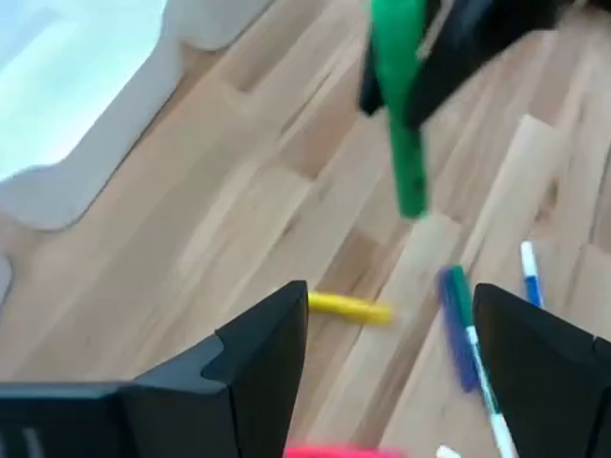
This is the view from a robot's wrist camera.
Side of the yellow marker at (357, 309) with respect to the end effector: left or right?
Left.

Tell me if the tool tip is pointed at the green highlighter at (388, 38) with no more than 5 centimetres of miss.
No.

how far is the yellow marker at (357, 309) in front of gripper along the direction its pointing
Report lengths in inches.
About 6.3 inches.

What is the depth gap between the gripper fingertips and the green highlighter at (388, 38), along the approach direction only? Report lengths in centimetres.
About 6.5 centimetres.

